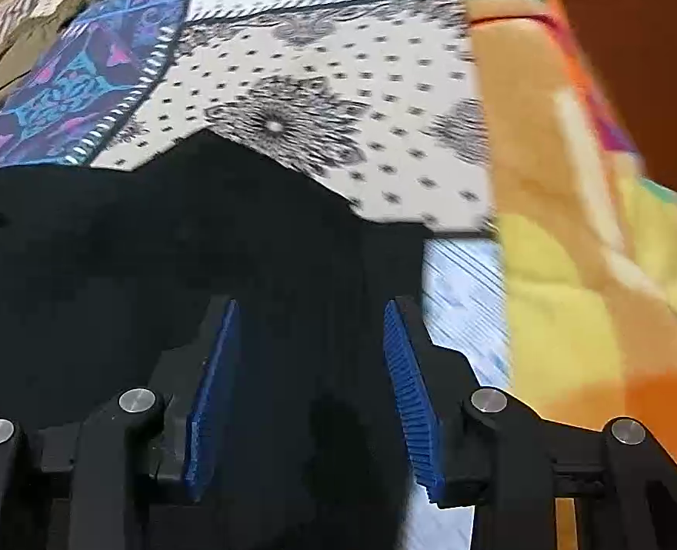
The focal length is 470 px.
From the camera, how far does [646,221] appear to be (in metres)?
0.236

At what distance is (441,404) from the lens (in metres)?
0.086

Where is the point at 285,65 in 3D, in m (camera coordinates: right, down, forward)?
(-0.036, -0.143, 0.300)

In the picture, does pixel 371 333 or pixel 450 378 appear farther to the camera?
pixel 371 333

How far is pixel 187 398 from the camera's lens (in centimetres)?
7.9

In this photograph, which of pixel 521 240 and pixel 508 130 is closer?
pixel 521 240

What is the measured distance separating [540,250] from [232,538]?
0.183 m

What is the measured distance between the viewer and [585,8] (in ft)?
3.152

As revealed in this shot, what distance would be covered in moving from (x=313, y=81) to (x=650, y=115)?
871 mm

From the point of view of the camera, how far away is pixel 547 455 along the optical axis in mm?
71

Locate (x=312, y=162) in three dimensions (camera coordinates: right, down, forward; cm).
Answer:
(-1.4, -6.2, 25.6)

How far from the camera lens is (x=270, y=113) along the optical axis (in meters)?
0.273

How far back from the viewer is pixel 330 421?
178 millimetres

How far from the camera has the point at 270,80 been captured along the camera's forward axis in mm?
288

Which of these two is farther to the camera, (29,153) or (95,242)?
(29,153)

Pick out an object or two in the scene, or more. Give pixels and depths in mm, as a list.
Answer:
- orange-yellow blanket (629, 255): 203 mm

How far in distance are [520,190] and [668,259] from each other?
10.3 cm

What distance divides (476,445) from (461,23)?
0.300 m
